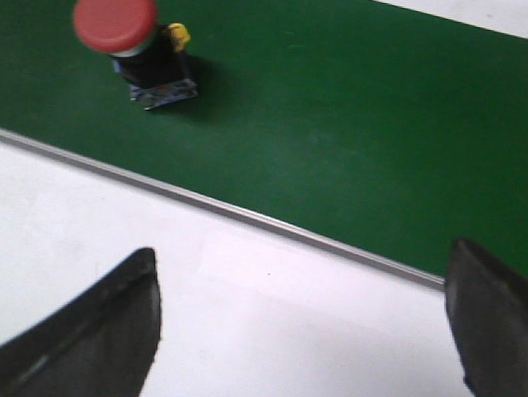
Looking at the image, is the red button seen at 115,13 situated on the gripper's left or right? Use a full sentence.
For alignment with the red button seen at 115,13, the direction of travel is left.
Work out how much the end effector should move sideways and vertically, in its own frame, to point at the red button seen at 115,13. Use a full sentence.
To line the gripper up with the red button seen at 115,13 in its own frame, it should move 8.8 cm to the left and 4.9 cm up.
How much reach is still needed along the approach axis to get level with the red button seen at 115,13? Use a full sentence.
Projected onto the approach axis, the distance from the fingertips to the red button seen at 115,13 comes to 13.2 cm.
